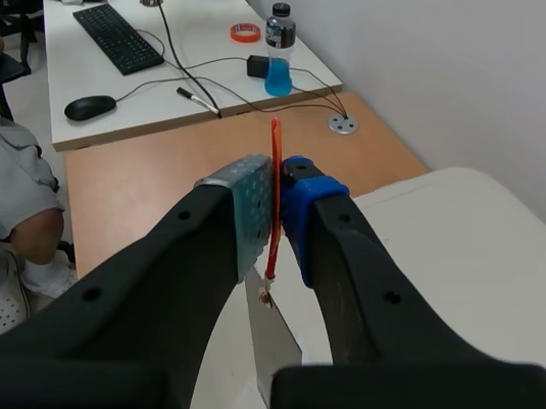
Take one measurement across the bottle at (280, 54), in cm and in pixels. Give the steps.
True span ≈ 22.5 cm
Endpoints: (280, 3), (280, 95)
Span in the image = 95 − 3 = 92 px
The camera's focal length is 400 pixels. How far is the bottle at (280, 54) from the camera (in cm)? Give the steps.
Depth = focal length × true span ÷ span in the image = 400 × 22.5 ÷ 92 = 97.8 cm
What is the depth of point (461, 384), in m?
0.042
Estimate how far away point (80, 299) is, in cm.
6.3
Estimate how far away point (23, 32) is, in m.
2.279
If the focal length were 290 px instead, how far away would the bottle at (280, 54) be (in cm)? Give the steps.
Depth = focal length × true span ÷ span in the image = 290 × 22.5 ÷ 92 = 70.9 cm
